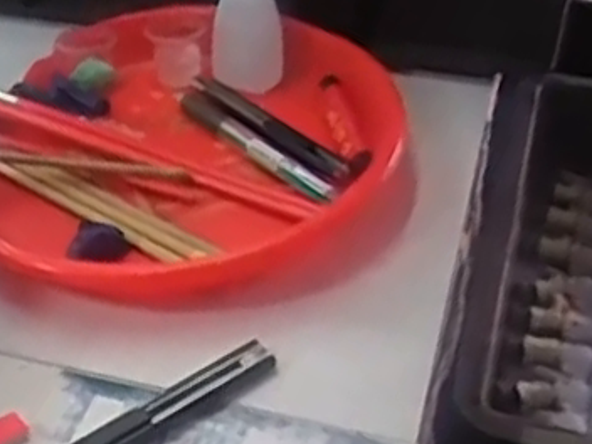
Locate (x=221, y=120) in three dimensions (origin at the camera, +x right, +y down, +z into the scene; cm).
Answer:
(-4.3, -5.9, 57.3)

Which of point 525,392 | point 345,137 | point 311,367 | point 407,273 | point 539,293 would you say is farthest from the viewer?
point 539,293

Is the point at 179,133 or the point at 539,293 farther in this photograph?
the point at 539,293

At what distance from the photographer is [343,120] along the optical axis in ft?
1.818

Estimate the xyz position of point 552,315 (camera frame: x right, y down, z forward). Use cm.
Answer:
(18.9, 6.9, 77.3)

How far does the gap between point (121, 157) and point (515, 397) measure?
0.336 m

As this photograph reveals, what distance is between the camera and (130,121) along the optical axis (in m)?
0.600

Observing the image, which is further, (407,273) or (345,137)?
(345,137)

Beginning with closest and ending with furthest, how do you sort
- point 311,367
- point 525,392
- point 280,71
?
point 311,367 → point 280,71 → point 525,392

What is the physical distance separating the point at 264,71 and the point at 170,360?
0.220 metres

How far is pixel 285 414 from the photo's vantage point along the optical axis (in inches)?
16.71

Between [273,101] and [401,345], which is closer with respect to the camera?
[401,345]

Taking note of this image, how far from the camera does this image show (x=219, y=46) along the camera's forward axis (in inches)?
23.69

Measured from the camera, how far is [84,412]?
429mm

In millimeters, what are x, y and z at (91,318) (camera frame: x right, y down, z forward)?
(-96, 46, 467)

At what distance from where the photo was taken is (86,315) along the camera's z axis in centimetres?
46.8

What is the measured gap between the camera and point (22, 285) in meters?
0.476

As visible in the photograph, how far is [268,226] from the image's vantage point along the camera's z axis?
0.514 m

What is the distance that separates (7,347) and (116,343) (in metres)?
0.051

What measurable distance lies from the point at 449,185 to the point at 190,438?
8.75 inches

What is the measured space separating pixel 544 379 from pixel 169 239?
34.1cm

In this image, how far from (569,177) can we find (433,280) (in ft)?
1.498

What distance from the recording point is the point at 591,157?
0.907 meters
